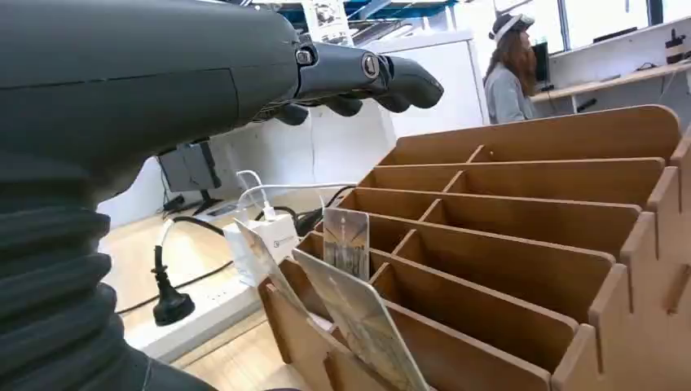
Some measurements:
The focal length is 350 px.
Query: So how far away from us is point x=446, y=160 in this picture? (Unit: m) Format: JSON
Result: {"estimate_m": 0.264}
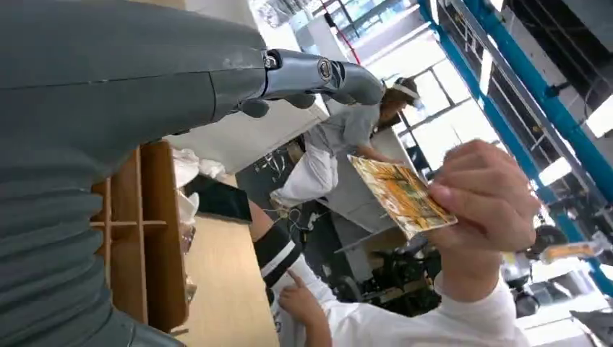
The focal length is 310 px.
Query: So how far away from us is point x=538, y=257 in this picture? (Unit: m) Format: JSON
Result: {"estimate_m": 1.443}
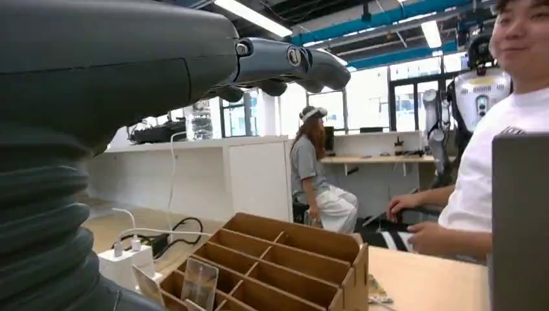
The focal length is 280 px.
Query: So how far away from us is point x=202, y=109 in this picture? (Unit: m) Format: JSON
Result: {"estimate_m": 0.628}
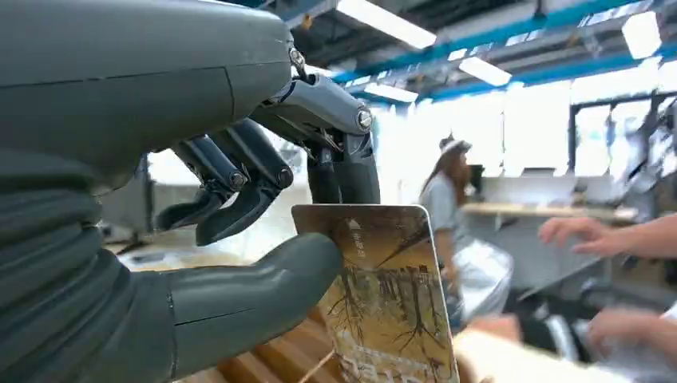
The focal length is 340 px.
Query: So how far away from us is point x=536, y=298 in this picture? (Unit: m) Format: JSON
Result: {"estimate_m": 2.053}
